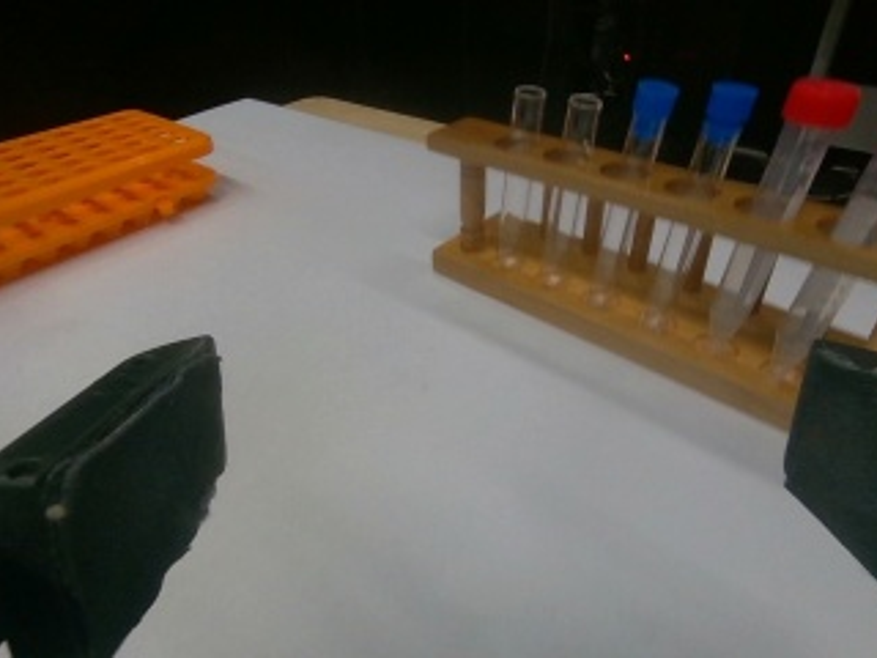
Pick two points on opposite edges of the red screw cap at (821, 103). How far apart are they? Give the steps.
Physical size ≈ 1.6 cm
Edges: (818, 127), (825, 81)
Size in the image = √((825 − 818)² + (127 − 81)²) = 47 px
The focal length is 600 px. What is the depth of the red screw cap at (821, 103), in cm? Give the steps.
Distance = focal length × physical size ÷ size in the image = 600 × 1.6 ÷ 47 = 20.4 cm
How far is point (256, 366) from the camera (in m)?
0.299
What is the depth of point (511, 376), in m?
0.285
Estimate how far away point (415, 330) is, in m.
0.317
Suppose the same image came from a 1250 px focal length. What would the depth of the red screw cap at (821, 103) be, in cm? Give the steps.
Distance = focal length × physical size ÷ size in the image = 1250 × 1.6 ÷ 47 = 42.6 cm
